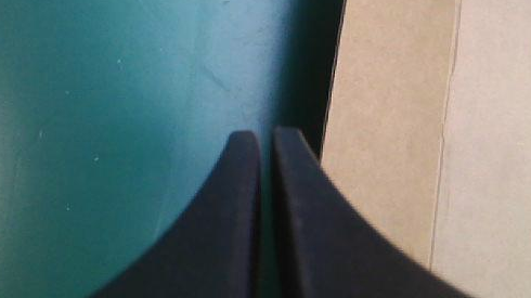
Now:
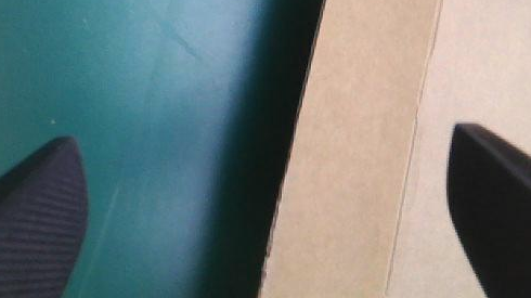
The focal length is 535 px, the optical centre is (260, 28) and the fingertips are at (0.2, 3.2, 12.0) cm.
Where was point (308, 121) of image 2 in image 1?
[333, 147]
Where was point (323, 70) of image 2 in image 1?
[344, 96]
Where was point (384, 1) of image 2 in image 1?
[400, 24]
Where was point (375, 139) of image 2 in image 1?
[402, 159]
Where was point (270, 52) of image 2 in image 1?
[294, 80]
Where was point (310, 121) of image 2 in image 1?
[335, 147]
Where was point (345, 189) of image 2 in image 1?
[375, 210]
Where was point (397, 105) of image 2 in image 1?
[421, 124]
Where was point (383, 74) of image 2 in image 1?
[405, 94]
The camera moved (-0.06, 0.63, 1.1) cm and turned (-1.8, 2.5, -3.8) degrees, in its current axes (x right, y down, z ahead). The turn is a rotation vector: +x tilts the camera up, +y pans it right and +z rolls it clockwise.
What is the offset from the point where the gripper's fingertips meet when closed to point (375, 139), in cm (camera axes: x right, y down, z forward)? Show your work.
In image 1: (402, 159)
Lens distortion: small
Without the rotation = (402, 159) rotated by (1.8, -2.5, 3.8) degrees = (368, 148)
Disparity in y = 148 - 139 = 9 px, too small to triangulate
Estimated depth ~ 25.9 cm
Right of the camera = (x - centre x) * depth / focal length = (375 - 260) * 25.9 / 535 = 5.6 cm
Down from the camera = (y - centre y) * depth / focal length = (139 - 28) * 25.9 / 535 = 5.4 cm
From the fingertips = (right, down, depth) - fingertips = (5.6, 5.4, 25.9) - (0.2, 3.2, 12.0) = (5.4, 2.2, 13.9) cm
Would closing now pinch that exact spot? no
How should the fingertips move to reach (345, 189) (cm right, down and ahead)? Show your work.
In image 1: (375, 210)
Lens distortion: small
Without the rotation = (375, 210) rotated by (1.8, -2.5, 3.8) degrees = (338, 196)
Disparity in x = 338 - 345 = -7 px, too small to triangulate
Estimated depth ~ 24.2 cm
Right of the camera = (x - centre x) * depth / focal length = (345 - 260) * 24.2 / 535 = 3.8 cm
Down from the camera = (y - centre y) * depth / focal length = (189 - 28) * 24.2 / 535 = 7.3 cm
From the fingertips = (right, down, depth) - fingertips = (3.8, 7.3, 24.2) - (0.2, 3.2, 12.0) = (3.6, 4.1, 12.2) cm
Would closing now pinch that exact spot? no
